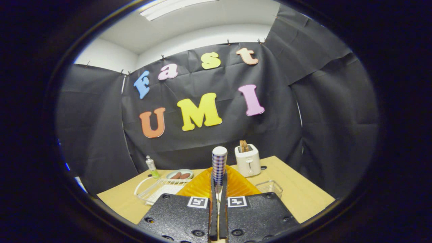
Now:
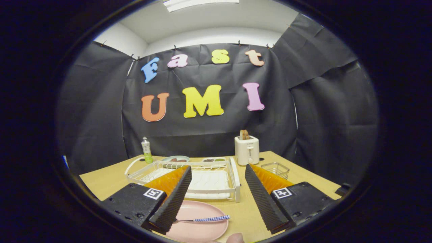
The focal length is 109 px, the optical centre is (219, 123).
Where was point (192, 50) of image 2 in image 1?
[180, 57]
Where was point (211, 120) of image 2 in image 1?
[210, 131]
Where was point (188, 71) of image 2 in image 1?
[179, 81]
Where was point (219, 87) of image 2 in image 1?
[214, 95]
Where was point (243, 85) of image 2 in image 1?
[239, 89]
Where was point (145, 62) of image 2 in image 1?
[137, 77]
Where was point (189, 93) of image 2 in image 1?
[184, 106]
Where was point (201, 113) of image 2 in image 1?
[199, 125]
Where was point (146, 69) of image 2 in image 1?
[138, 84]
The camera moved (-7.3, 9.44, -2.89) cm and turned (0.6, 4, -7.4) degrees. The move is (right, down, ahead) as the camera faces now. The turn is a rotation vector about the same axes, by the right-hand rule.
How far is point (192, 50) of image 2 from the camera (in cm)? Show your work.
Same point in image 1: (180, 57)
Lens distortion: too large to triangulate
Depth: about 91.5 cm
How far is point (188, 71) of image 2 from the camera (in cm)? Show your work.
Same point in image 1: (179, 81)
Lens distortion: too large to triangulate
Depth: about 90.8 cm
